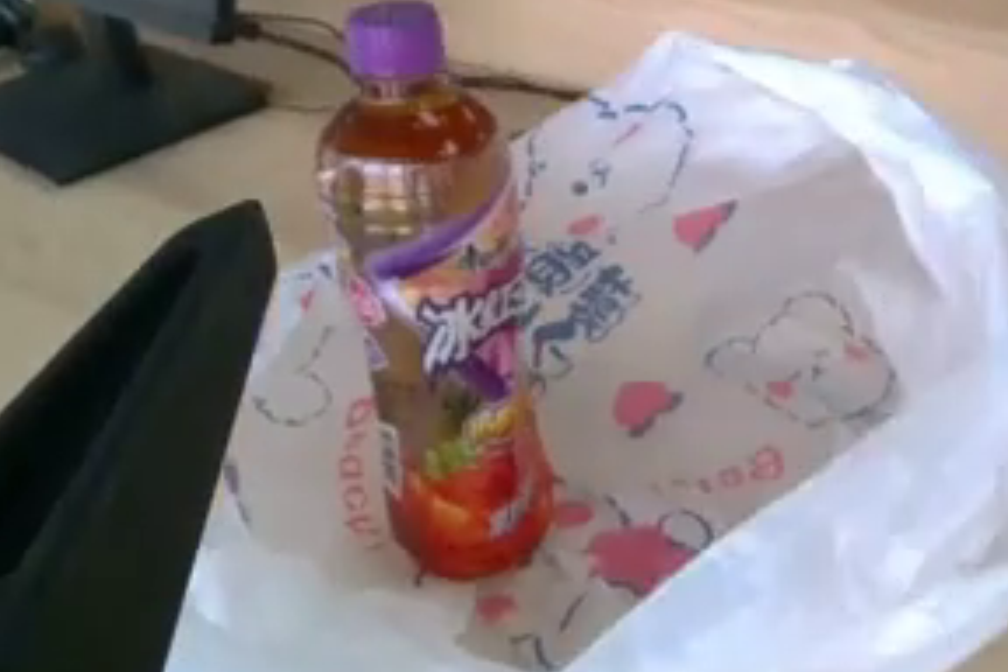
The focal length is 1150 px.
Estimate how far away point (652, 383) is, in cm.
47.9
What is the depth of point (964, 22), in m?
0.61
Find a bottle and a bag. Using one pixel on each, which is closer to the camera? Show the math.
Bottle: pixel (414, 155), depth ≈ 35.3 cm
Bag: pixel (796, 341), depth ≈ 47.6 cm
Compare the depths: 35.3 < 47.6
Closer to the camera: bottle
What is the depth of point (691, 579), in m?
0.27
